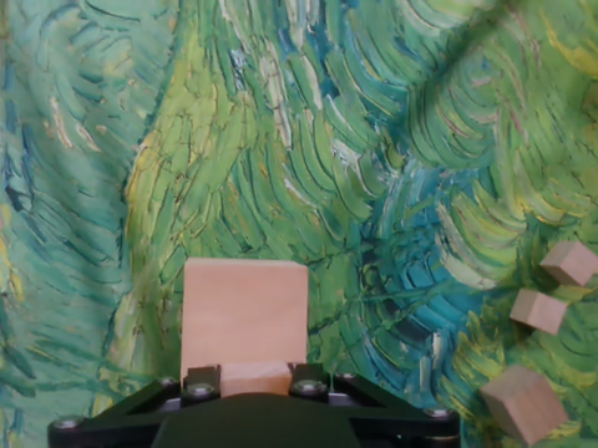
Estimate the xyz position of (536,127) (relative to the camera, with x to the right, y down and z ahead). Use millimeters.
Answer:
(146, -60, 359)

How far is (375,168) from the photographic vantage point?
1.121 ft

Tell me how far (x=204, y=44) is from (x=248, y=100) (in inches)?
1.63

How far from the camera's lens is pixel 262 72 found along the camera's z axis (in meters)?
0.333

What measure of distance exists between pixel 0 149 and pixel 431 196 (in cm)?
25.3

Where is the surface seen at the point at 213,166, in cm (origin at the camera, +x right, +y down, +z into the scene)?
(-5.0, -3.4, 32.8)

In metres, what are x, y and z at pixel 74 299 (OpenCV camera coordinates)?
(-0.127, 0.043, 0.312)

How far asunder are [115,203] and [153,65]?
8.3 centimetres

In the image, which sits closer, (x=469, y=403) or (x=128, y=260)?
(x=128, y=260)

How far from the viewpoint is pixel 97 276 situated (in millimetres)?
314

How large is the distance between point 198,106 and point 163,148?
0.032 meters

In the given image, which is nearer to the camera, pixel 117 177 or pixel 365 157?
pixel 117 177

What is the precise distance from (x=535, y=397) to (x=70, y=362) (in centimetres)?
26.5

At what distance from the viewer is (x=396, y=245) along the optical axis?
0.347 metres

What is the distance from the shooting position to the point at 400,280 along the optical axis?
0.347 m

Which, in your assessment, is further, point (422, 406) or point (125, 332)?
point (422, 406)

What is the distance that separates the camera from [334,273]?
0.340 m

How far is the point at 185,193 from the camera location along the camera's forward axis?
1.065 ft

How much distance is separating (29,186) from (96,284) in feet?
0.219

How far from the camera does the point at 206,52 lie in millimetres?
328

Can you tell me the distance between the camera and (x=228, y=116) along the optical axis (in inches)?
12.98
